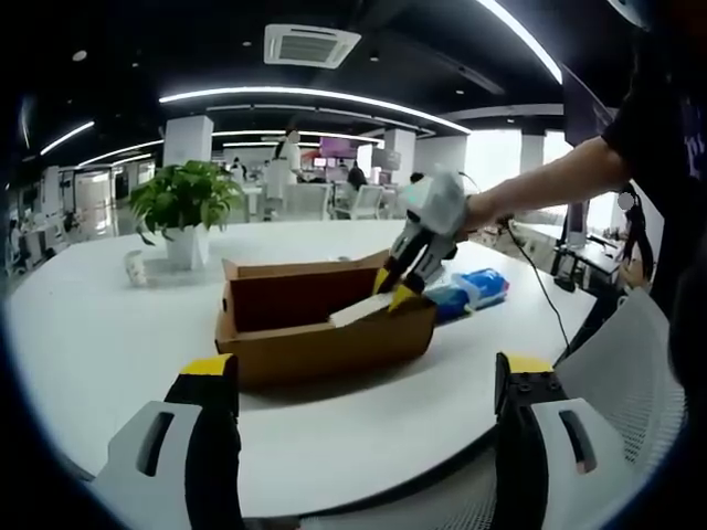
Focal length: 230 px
Q: I'd like to know the distance between the white carton at <362, 310> and pixel <509, 160>.
A: About 5735 millimeters apart.
Q: I'd like to know the distance between pixel <481, 166> and the potted plant at <183, 210>.
A: About 6096 millimeters apart.
Q: I'd like to know the distance between pixel <365, 456> and pixel <171, 256>.
A: About 671 millimeters apart.
Q: I'd like to know the distance between pixel <301, 256> and pixel <421, 306>.
A: About 474 millimeters apart.
